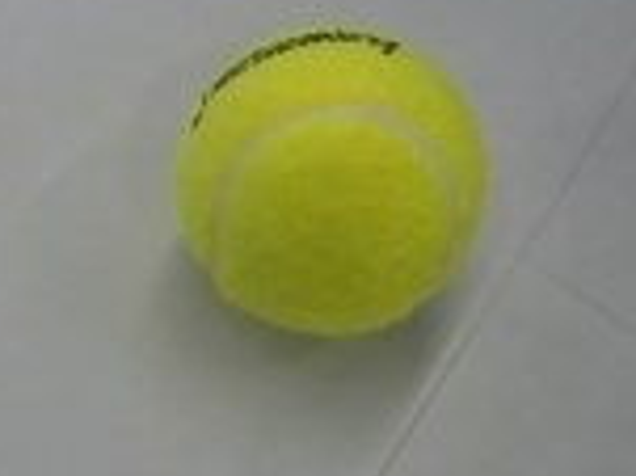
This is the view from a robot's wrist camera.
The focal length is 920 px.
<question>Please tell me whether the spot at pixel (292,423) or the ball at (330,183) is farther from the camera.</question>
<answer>The spot at pixel (292,423).</answer>
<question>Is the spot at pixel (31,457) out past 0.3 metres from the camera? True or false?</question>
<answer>False.</answer>
